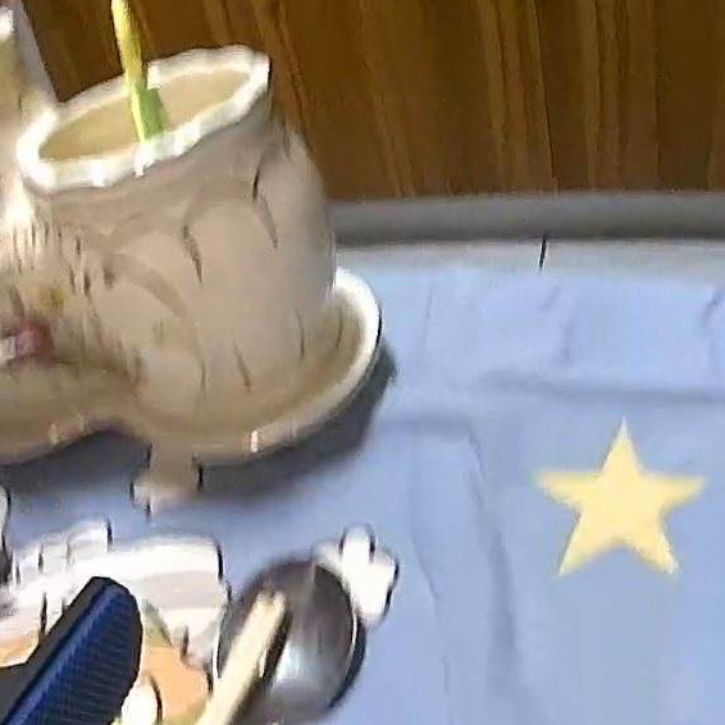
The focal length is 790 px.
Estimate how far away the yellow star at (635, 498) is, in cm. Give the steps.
Real span: about 4.2 cm
Edges: (551, 498), (692, 498)
Apparent span = 692 - 551 = 141 px
Depth = focal length * real span / apparent span = 790 * 4.2 / 141 = 23.5 cm
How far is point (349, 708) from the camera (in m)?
0.193
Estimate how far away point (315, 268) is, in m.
0.237
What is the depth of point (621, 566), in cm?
21.3
